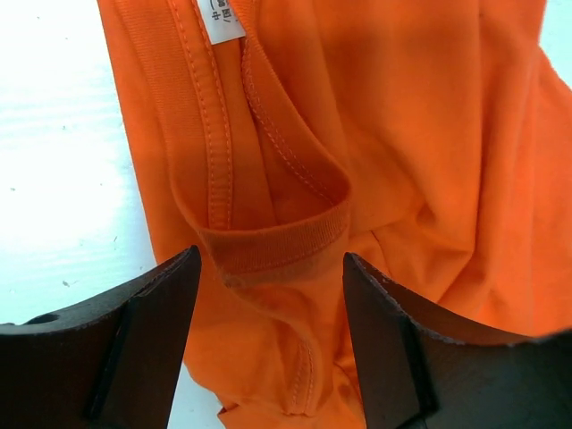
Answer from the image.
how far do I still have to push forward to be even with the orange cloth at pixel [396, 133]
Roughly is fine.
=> 2 inches.
